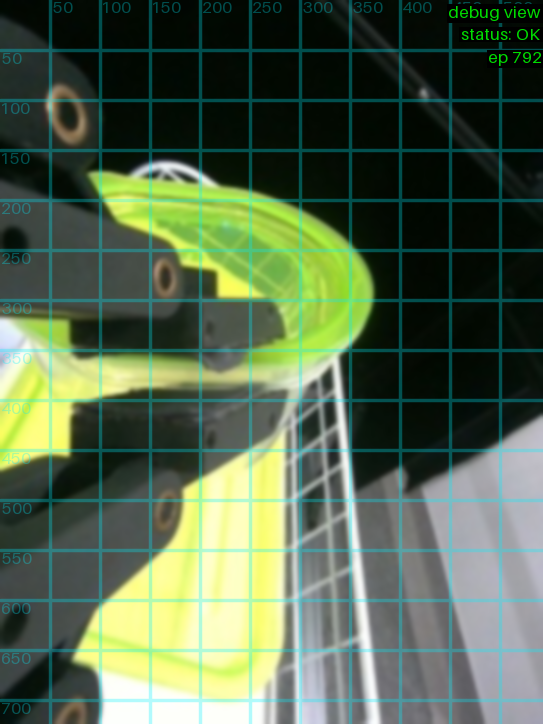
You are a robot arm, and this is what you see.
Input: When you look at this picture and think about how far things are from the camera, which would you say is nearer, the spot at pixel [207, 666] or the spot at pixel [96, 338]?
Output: the spot at pixel [96, 338]
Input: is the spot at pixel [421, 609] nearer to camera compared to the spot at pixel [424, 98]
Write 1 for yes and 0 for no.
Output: 0
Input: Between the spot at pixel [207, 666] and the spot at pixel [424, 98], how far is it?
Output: 114.9 centimetres
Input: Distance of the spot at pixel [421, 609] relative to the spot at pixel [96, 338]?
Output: 178.3 centimetres
